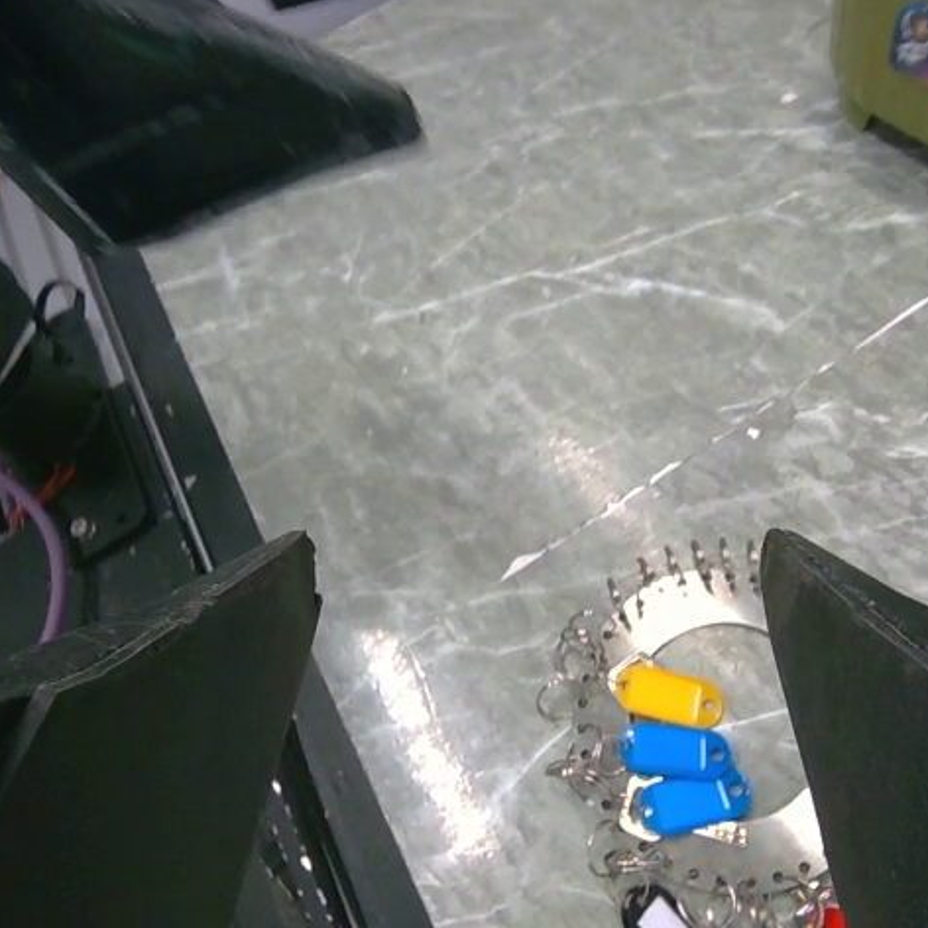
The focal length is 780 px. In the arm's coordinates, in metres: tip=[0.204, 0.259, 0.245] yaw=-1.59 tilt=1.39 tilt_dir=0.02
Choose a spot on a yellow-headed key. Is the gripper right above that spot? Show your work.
Yellow-headed key: at (655, 693)
Going straight down, the gripper lands at: (648, 740)
Error right in the image ~ 0.005 m
Error up in the image ~ 0.021 m
Image right, in the arm's axes = (cos(yaw), sin(yaw)) = (cos(-1.59), sin(-1.59)) = (-0.019, -1.000)
Image up, in the arm's axes = (-sin(yaw), cos(yaw)) = (1.000, -0.019)
Move = error right * image right + error up * image up = 0.005 * (-0.019, -1.000) + 0.021 * (1.000, -0.019) = (0.021, -0.005) m
Goal = tip + move = (0.204, 0.259) + (0.021, -0.005) = (0.225, 0.254) m
Distance to move = sqrt(0.021**2 + (-0.005)**2) = 0.022 m
Lined up (within 0.02 m)? 0.022 >= 0.02, so no
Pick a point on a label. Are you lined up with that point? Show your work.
Label: at (927, 54)
Going straight down, the gripper lands at: (648, 740)
Error right in the image ~ 0.169 m
Error up in the image ~ 0.325 m
Image right, in the arm's axes = (cos(yaw), sin(yaw)) = (cos(-1.59), sin(-1.59)) = (-0.019, -1.000)
Image up, in the arm's axes = (-sin(yaw), cos(yaw)) = (1.000, -0.019)
Move = error right * image right + error up * image up = 0.169 * (-0.019, -1.000) + 0.325 * (1.000, -0.019) = (0.322, -0.175) m
Goal = tip + move = (0.204, 0.259) + (0.322, -0.175) = (0.526, 0.084) m
Distance to move = sqrt(0.322**2 + (-0.175)**2) = 0.366 m
Lined up (within 0.02 m)? 0.366 >= 0.02, so no
